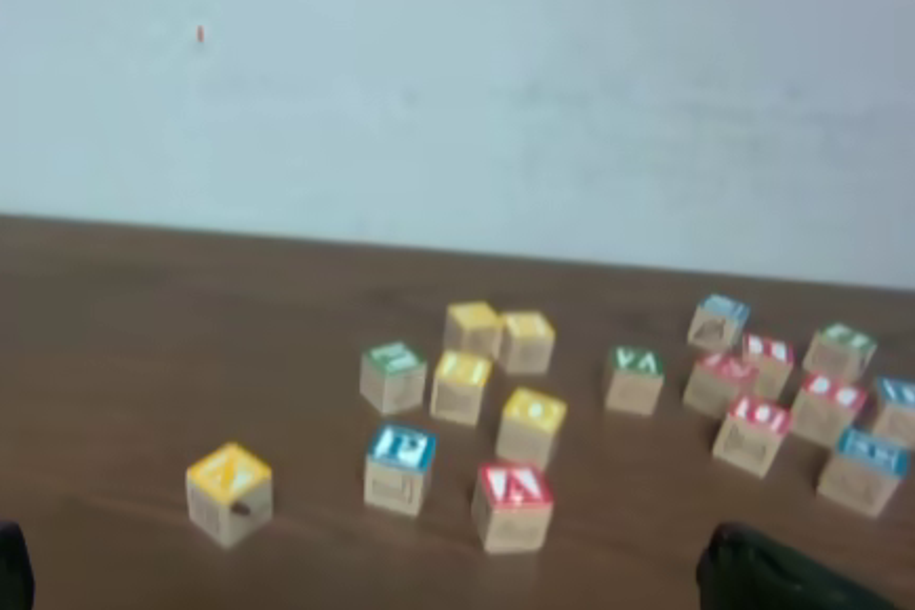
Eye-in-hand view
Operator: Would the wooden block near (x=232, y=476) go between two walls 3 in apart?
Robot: yep
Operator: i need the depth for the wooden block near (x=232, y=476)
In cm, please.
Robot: approximately 32.1 cm
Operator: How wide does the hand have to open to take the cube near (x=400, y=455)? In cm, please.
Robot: approximately 3.0 cm
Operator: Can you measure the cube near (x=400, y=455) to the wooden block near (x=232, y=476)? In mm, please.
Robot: approximately 82 mm
